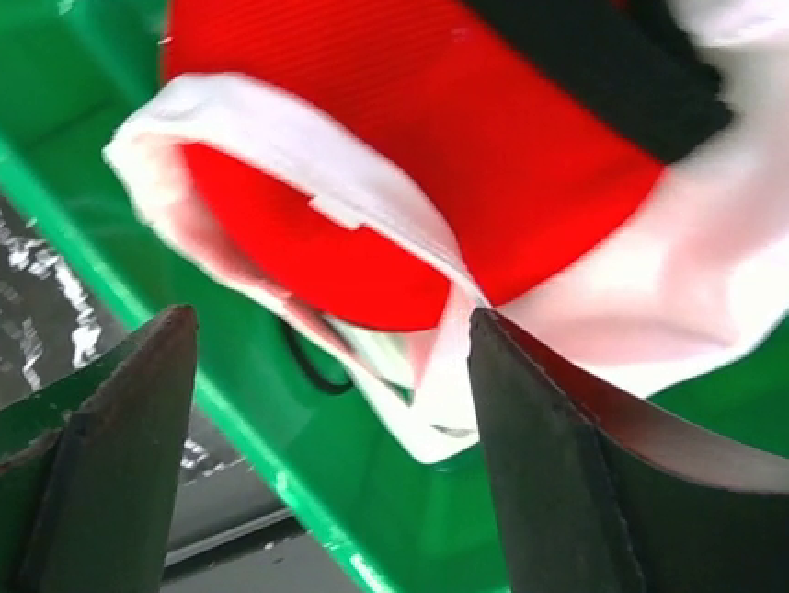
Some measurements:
**Question:** How far is the bra at pixel (771,179) displaced sideways from the gripper fingers, in inches?
**Answer:** 3.6 inches right

**Question:** Before grasping the red cloth at pixel (422,98), should you move the gripper right? True or false?
**Answer:** true

**Question:** Question for the scene: gripper goes 0.9 inches ahead in its facing direction — is the red cloth at pixel (422,98) still beyond it? True or false?
**Answer:** true

**Question:** Would the gripper still be short of the bra at pixel (771,179) after advancing 2 inches in the direction it points? True or false?
**Answer:** false

